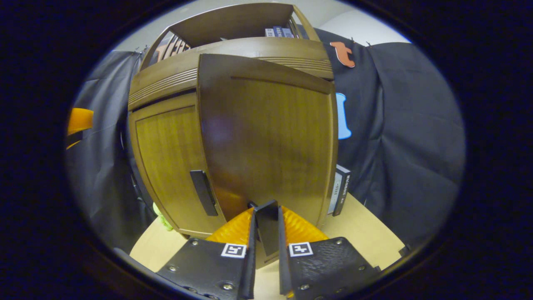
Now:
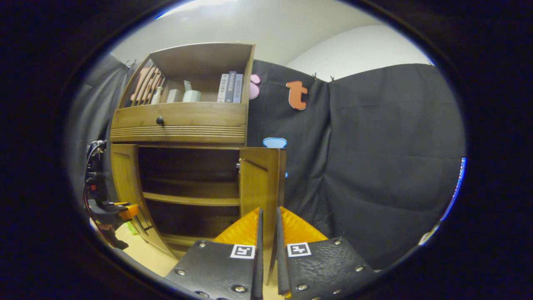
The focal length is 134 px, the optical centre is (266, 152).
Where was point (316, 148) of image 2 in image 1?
[373, 108]
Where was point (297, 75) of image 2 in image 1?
[335, 37]
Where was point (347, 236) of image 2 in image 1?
[402, 207]
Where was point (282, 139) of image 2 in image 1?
[341, 95]
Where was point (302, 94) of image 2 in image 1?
[348, 53]
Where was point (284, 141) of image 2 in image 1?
[343, 96]
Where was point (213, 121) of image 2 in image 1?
[288, 53]
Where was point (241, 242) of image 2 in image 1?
on the gripper
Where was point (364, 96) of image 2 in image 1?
[407, 59]
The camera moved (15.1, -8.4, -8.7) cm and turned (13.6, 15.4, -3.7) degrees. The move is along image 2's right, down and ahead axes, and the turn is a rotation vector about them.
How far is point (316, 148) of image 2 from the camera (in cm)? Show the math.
Match in image 1: (373, 108)
Lens distortion: too large to triangulate
Depth ≈ 94.1 cm
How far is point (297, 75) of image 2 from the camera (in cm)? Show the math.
Match in image 1: (335, 37)
Lens distortion: too large to triangulate
Depth ≈ 97.4 cm
